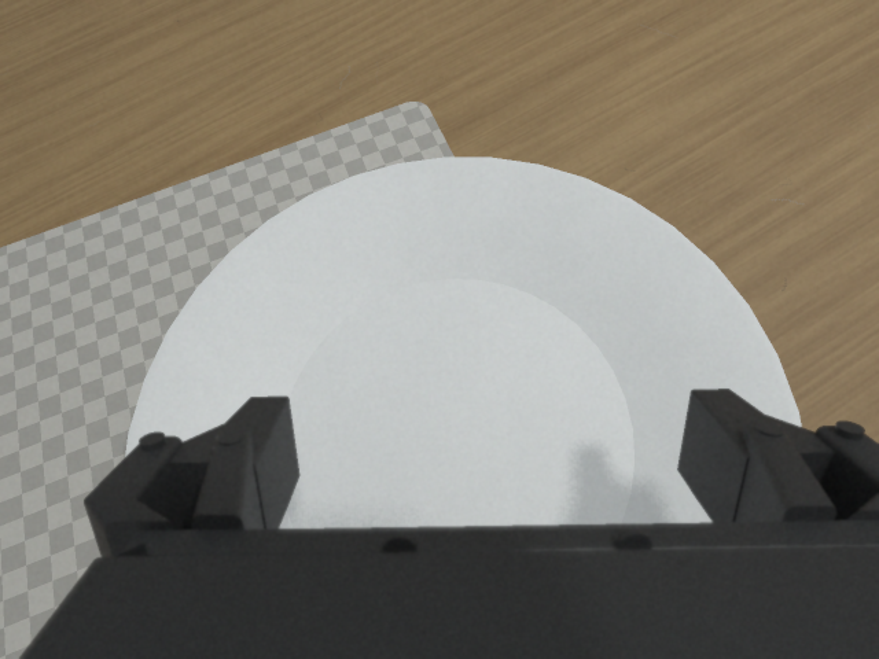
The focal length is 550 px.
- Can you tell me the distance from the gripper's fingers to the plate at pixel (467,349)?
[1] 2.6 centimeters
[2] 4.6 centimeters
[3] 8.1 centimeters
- 3
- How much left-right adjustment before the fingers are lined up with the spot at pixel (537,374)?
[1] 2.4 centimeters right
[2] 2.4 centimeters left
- 1
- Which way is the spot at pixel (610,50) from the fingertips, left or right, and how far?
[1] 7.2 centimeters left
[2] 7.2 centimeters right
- 2
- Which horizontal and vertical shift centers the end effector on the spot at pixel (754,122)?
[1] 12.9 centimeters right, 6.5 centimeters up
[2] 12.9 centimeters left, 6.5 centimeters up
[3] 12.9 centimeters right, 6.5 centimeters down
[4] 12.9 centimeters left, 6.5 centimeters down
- 1
